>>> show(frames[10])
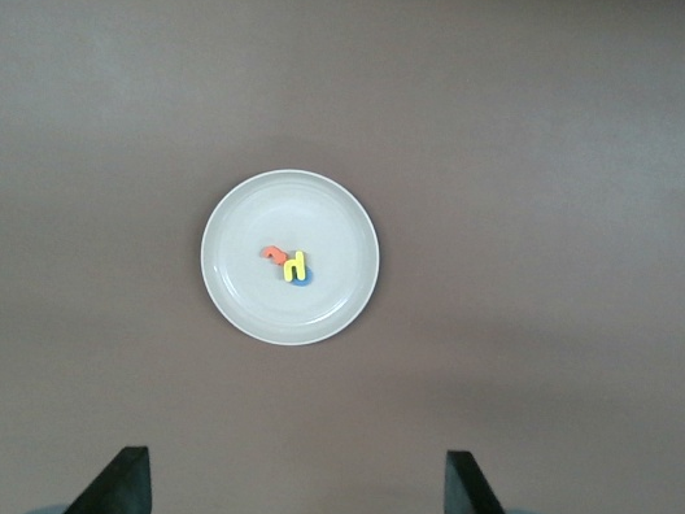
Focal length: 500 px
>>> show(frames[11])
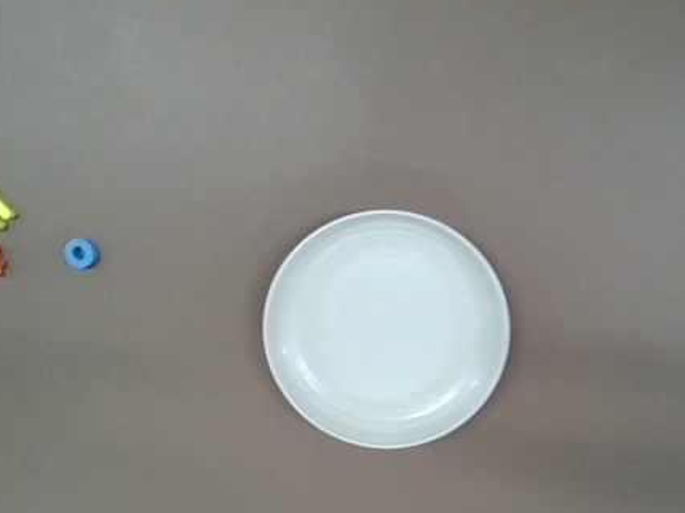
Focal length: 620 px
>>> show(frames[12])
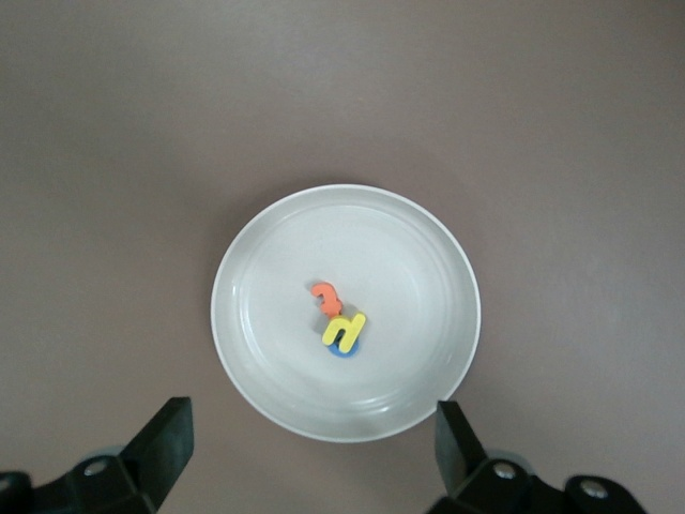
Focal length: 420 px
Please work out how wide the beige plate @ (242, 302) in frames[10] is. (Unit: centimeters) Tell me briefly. The beige plate @ (242, 302) in frames[10]: about 19.9 cm.
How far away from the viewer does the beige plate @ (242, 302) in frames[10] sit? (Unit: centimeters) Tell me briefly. About 58.4 cm.
